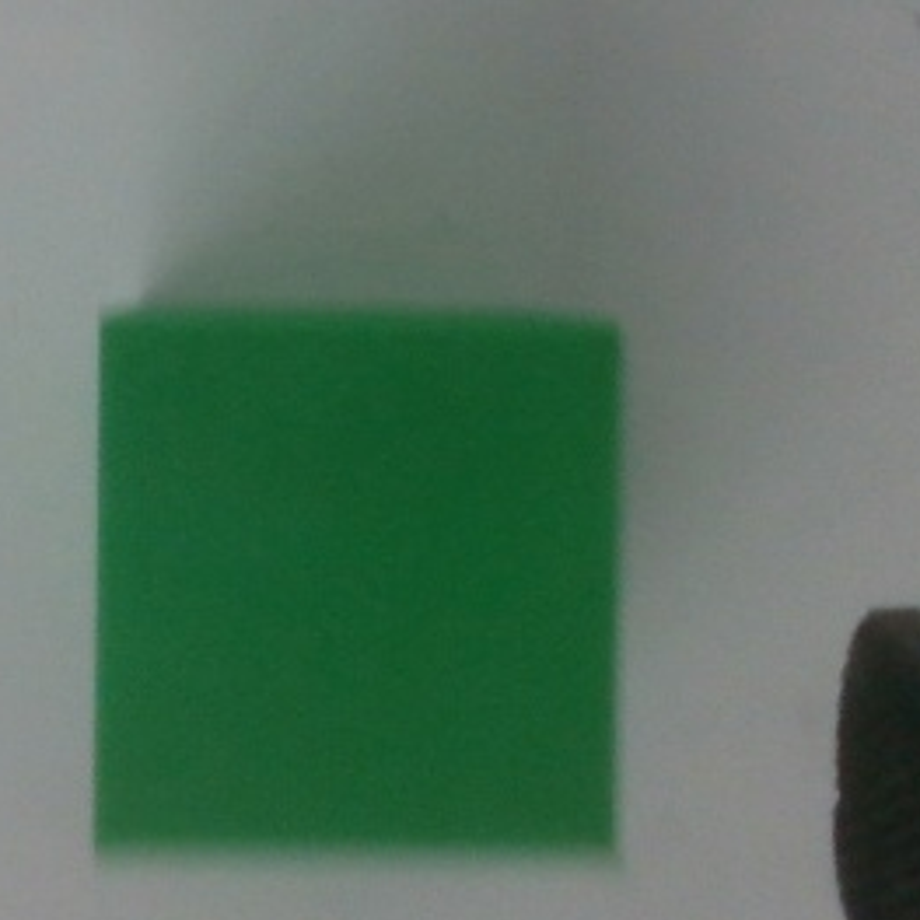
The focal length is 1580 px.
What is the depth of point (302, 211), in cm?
19.8
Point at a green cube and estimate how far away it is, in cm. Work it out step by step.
Pixel: (355, 606)
Opposite edges: (354, 848), (361, 313)
Size in the image = √((361 − 354)² + (848 − 313)²) = 535 px
Real size ≈ 5.1 cm
Distance = focal length × real size / size in the image = 1580 × 5.1 / 535 = 15.1 cm
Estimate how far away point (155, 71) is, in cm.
19.7
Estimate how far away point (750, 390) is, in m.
0.20
